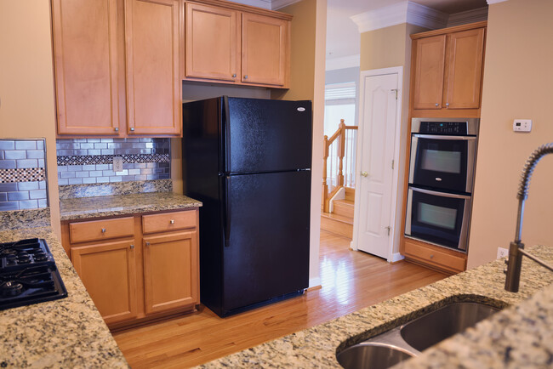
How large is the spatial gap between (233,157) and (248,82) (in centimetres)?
79

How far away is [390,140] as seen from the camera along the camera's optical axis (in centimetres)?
442

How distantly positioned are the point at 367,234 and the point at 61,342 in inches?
157

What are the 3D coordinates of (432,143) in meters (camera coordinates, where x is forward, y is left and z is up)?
(4.11, -1.52, 0.40)

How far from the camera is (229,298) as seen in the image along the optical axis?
313 centimetres

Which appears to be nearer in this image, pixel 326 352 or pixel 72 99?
pixel 326 352

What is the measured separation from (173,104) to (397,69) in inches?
93.6

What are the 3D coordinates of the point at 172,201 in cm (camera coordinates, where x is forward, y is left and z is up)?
(307, 76, -13)

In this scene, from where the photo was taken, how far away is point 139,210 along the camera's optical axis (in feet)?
9.27

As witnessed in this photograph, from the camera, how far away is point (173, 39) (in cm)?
307

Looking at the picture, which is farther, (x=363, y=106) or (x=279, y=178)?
(x=363, y=106)

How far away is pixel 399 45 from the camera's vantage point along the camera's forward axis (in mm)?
4266

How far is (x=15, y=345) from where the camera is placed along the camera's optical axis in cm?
110

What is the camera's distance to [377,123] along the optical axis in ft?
14.9

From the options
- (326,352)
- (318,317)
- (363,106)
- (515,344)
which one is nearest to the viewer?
(515,344)

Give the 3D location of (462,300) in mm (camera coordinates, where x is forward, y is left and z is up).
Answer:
(1418, -625, -390)

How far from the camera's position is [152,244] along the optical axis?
2.94 metres

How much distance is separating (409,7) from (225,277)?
122 inches

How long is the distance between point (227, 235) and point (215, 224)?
128 millimetres

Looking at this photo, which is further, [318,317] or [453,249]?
[453,249]

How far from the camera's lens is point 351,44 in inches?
249

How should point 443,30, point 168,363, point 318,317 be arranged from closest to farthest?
point 168,363
point 318,317
point 443,30

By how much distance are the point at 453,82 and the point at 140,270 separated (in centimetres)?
319
